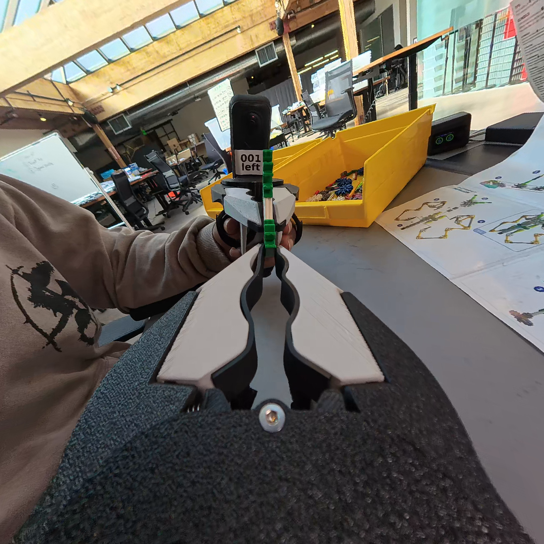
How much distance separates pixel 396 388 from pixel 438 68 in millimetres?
6619

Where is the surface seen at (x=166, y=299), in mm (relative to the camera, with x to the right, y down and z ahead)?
(-175, 46, 380)

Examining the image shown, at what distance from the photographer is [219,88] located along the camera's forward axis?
1.88 m

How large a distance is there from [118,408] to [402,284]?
262 millimetres

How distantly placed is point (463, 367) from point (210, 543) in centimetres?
19.9

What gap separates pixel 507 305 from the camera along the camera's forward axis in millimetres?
189

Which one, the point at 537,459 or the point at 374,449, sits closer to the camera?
the point at 374,449

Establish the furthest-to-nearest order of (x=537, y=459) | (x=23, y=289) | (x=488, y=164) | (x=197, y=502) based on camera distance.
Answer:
1. (x=488, y=164)
2. (x=23, y=289)
3. (x=537, y=459)
4. (x=197, y=502)

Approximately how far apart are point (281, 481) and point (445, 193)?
0.44 m

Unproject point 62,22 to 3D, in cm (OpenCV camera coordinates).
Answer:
(-326.0, -387.8, 355.2)

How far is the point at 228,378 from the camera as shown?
67 millimetres

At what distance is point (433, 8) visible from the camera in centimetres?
394.5

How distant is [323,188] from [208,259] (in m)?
0.36

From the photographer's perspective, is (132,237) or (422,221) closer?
(422,221)

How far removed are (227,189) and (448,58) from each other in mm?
6350

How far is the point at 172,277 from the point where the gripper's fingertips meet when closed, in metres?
0.26

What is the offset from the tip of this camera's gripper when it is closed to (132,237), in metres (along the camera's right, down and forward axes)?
(-0.245, -0.046, 0.246)

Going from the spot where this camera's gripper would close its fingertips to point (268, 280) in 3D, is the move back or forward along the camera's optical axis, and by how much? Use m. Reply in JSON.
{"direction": "forward", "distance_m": 0.192}

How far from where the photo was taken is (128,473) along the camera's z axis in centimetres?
4.3

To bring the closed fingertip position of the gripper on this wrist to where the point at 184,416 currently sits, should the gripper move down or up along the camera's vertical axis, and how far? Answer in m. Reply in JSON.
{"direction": "down", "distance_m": 0.047}

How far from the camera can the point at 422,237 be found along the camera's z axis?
0.967 ft

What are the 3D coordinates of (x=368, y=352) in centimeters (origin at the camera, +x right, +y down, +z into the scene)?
(3.0, 2.5, 7.2)

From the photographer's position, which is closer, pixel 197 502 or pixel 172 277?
pixel 197 502

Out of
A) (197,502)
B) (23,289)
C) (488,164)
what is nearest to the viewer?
(197,502)

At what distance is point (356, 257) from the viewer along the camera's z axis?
311mm

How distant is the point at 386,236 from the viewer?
0.33m

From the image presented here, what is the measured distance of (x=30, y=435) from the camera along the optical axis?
0.19 m
